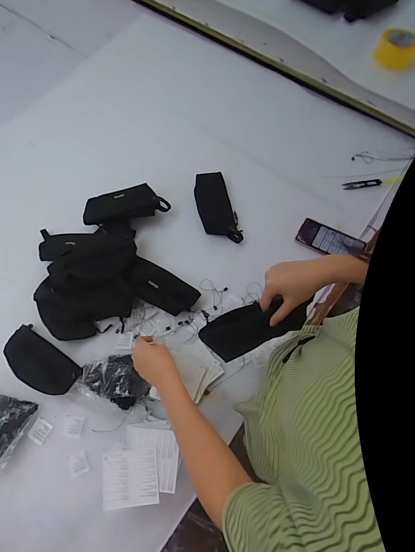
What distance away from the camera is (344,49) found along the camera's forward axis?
2.926 ft

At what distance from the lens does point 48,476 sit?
0.627m

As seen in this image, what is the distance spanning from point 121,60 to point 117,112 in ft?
0.636

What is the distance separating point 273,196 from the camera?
2.796 ft

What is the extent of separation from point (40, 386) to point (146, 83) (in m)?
1.170

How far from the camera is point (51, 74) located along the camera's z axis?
1219 millimetres

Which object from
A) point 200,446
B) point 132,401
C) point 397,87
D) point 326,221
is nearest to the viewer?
point 200,446

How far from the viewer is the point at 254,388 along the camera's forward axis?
0.669m

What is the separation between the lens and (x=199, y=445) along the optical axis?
45.4cm

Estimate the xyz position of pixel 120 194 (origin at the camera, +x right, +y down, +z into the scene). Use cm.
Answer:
(-23.1, -21.5, 81.4)

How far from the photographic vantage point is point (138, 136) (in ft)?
4.335

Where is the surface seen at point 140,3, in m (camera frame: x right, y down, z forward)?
(-0.263, -1.067, 1.203)

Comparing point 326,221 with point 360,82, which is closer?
point 326,221

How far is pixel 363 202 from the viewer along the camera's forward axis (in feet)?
2.700

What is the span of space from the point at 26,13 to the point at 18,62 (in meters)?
0.209

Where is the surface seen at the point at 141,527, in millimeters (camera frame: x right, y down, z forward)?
(-127, 486, 594)

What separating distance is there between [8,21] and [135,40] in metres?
0.507

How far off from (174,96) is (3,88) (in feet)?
2.118

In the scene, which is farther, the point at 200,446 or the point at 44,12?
the point at 44,12

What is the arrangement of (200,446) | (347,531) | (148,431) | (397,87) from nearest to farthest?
1. (347,531)
2. (200,446)
3. (148,431)
4. (397,87)

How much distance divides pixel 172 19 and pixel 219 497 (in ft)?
4.849

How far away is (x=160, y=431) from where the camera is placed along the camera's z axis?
0.586 meters
